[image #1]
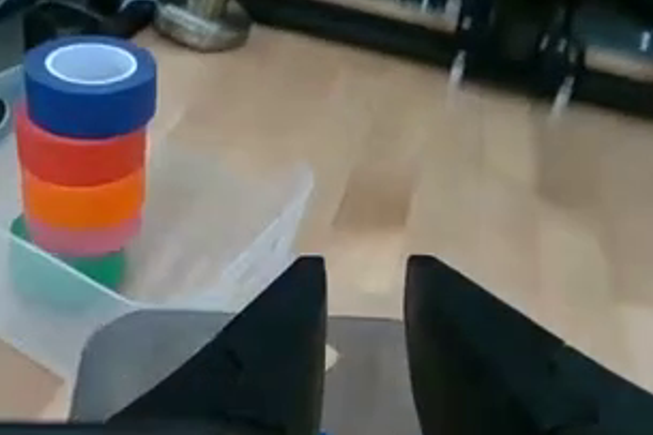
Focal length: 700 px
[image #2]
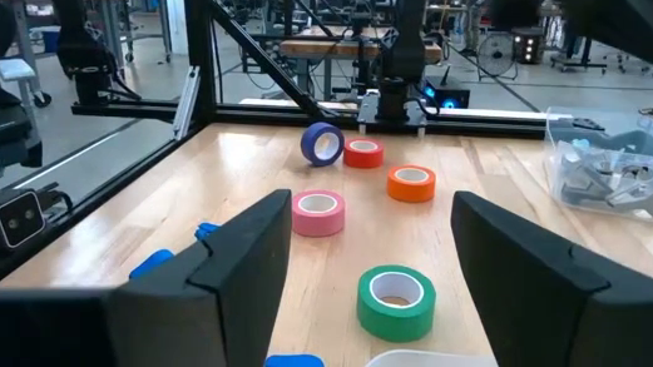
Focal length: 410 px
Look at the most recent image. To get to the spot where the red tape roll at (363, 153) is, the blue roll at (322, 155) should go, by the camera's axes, 0.060 m right, 0.004 m up and 0.003 m back.
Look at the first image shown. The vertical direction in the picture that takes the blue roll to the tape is down.
